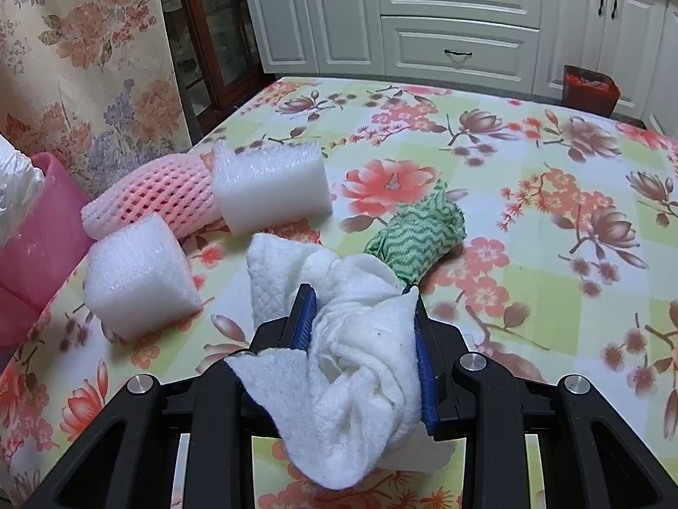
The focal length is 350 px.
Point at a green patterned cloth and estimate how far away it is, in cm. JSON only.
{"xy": [422, 231], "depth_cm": 20.2}
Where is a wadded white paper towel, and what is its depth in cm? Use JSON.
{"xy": [341, 404], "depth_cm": 7.4}
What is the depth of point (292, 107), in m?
0.418
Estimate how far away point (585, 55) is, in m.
1.172
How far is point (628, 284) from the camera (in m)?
0.185
